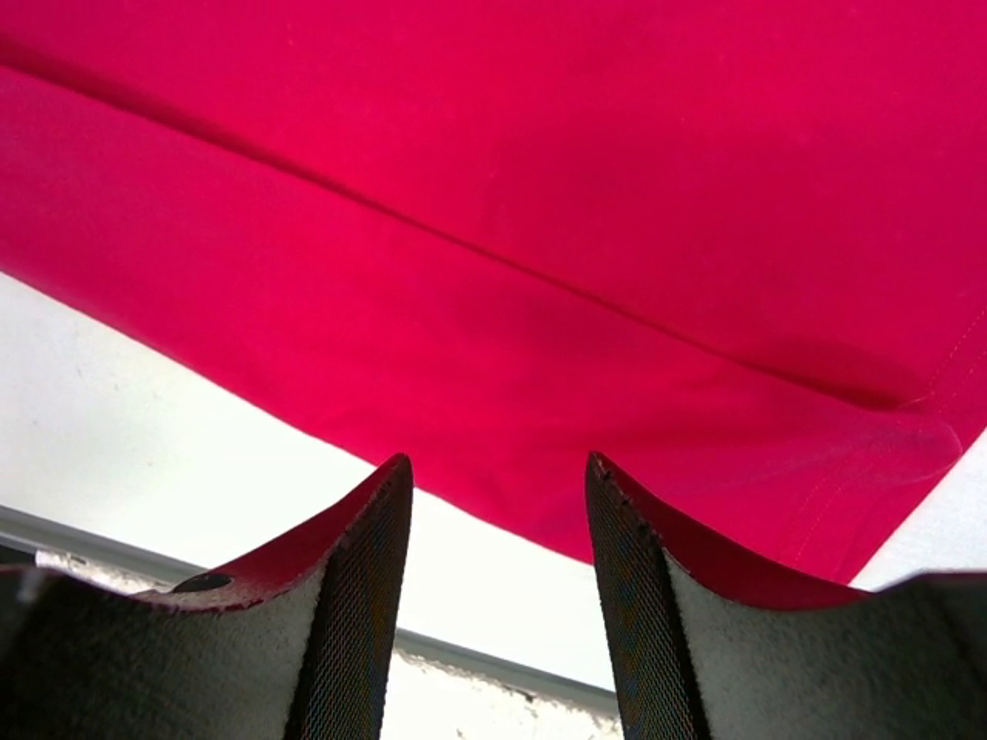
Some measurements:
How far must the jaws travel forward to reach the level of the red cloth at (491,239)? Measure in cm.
around 9.5 cm
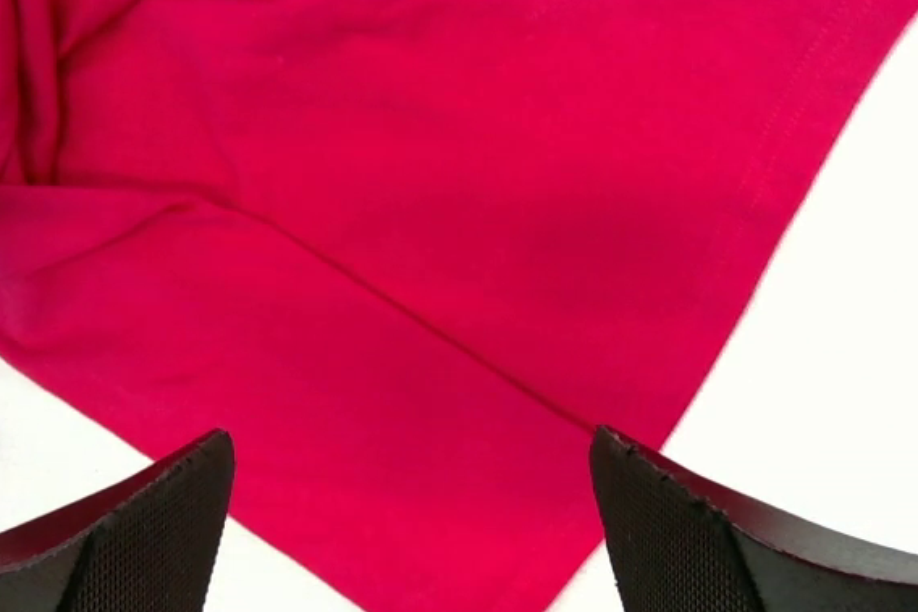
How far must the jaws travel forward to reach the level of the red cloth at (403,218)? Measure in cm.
around 12.7 cm
